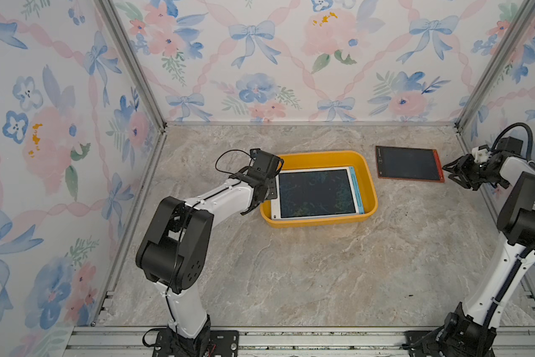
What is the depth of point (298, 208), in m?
0.971
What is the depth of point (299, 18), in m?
0.947
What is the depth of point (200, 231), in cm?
49.3
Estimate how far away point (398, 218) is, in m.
0.978
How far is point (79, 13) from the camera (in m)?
0.804
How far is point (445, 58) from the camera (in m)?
1.049
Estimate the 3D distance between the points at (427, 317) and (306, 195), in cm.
46.1
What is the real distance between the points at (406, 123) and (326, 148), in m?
0.367
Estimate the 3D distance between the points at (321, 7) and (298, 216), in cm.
62.4
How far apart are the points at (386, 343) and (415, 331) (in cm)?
8.2
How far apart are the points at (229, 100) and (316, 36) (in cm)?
40.5
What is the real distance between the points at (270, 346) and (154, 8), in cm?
96.8
